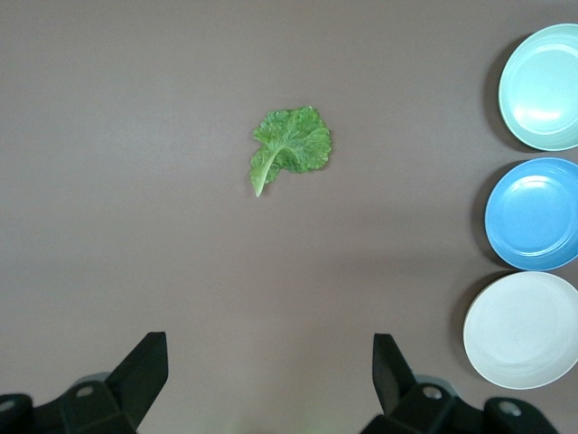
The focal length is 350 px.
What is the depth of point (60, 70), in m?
0.588
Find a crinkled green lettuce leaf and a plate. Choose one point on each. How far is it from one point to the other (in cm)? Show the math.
Crinkled green lettuce leaf: pixel (293, 136), depth ≈ 59.0 cm
Plate: pixel (520, 325), depth ≈ 64.0 cm
Gap across the image ≈ 53.7 cm
Depth gap = 64.0 - 59.0 = 5.0 cm
Straight-line distance = √(gap across the image² + depth gap²) = √(53.7² + 5.0²) = 53.9 cm
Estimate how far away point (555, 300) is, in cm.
62.9
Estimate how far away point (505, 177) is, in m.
0.589
